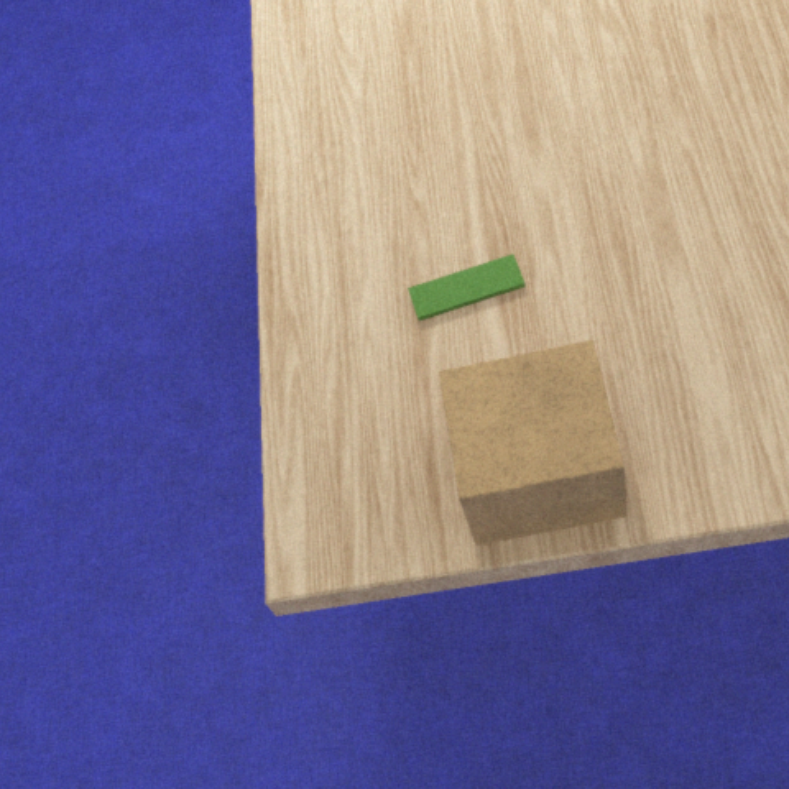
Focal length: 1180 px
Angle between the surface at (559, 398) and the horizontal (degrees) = 0
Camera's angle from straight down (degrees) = 32
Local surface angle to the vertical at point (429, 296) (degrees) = 90
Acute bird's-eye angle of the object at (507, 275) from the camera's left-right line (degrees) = 14
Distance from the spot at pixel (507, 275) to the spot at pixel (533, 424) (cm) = 18.8
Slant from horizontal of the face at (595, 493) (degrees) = 90
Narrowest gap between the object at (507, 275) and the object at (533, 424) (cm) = 9.7
